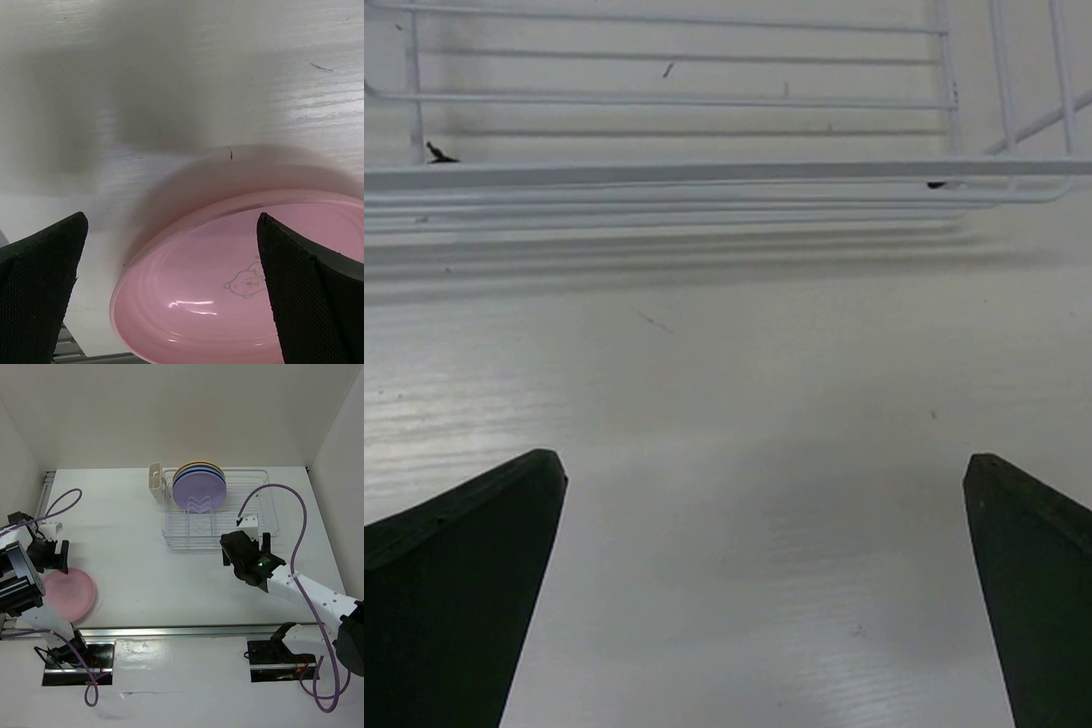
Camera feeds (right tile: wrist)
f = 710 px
camera to the dish rack near (740, 177) distance pls
1: 17 cm
2: 36 cm
=> 1
Give me the range from the camera to point (977, 655).
1: 11 cm
2: 27 cm
3: 7 cm
4: 17 cm
=> 2
Does point (841, 165) fall at a range of less than 8.4 cm from the camera?
1: No
2: Yes
=> 1
From where this photo was taken, how far away is point (650, 550)?
1: 220 cm
2: 26 cm
3: 108 cm
4: 53 cm
=> 2
Next, the distance between the dish rack near (740, 177) and point (977, 655).
1: 35 cm
2: 21 cm
=> 2
Could you estimate how far point (743, 544) is from the camera?
1: 50 cm
2: 26 cm
=> 2
